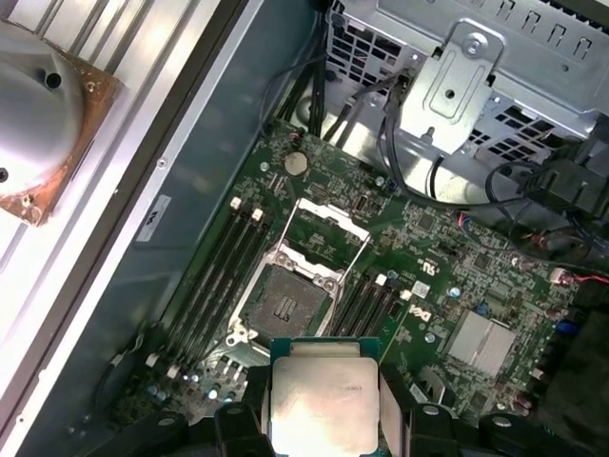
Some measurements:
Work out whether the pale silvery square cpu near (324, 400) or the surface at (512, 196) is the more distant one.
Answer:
The surface at (512, 196) is deeper.
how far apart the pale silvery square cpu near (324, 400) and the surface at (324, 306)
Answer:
That's roughly 17.3 centimeters.
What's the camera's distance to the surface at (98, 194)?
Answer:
I'd say 35.3 centimeters.
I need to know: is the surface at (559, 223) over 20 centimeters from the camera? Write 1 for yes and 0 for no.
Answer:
1
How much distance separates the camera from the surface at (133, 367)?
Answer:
I'd say 32.3 centimeters.
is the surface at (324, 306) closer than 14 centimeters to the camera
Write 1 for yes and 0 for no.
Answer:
0
